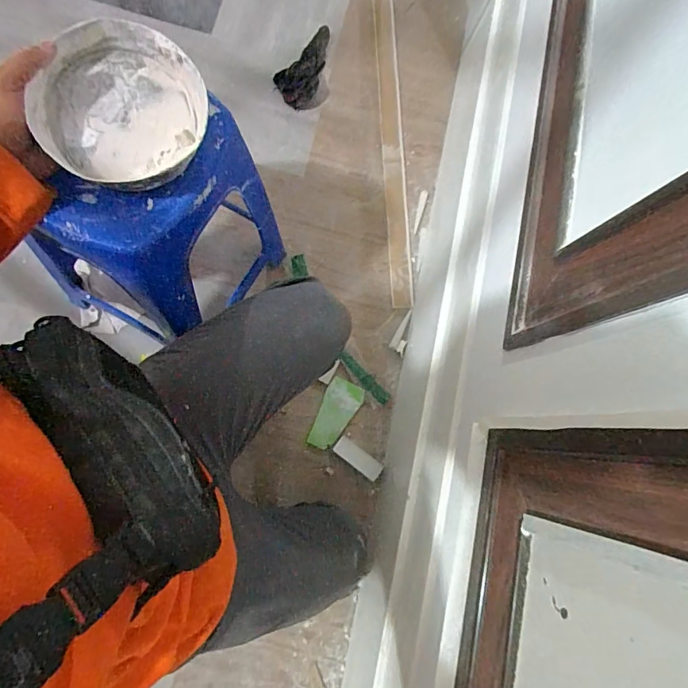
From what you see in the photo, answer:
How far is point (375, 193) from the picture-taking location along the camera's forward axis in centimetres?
106.0

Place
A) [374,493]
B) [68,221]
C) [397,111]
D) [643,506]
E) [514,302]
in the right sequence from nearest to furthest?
[643,506] → [68,221] → [514,302] → [374,493] → [397,111]

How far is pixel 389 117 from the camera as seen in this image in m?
1.115

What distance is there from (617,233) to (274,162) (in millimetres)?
796

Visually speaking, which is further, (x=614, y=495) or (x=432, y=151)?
(x=432, y=151)

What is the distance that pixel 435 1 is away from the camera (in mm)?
1253

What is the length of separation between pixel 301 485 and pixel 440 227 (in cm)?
65.2

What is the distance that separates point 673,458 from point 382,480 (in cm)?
64.6

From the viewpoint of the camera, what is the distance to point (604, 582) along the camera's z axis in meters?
0.349

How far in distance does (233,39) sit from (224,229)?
0.569 metres

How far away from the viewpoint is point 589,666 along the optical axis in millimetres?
350

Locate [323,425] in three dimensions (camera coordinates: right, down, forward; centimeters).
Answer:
(-4.7, 16.9, 91.4)

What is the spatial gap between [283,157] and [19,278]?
0.645 meters

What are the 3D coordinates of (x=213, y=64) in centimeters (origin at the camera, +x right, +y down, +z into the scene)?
(-30.9, -65.5, 101.4)

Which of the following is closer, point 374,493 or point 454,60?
point 374,493

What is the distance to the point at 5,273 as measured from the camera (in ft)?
2.862

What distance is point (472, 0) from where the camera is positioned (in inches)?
45.25

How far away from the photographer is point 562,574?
15.50 inches

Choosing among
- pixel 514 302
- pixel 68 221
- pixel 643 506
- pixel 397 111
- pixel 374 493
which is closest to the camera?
pixel 643 506

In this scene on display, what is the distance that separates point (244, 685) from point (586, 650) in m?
0.721

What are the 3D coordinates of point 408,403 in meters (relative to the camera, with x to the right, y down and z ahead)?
(0.131, 0.126, 0.957)

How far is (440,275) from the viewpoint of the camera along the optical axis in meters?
1.007

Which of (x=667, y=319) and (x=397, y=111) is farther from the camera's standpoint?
(x=397, y=111)
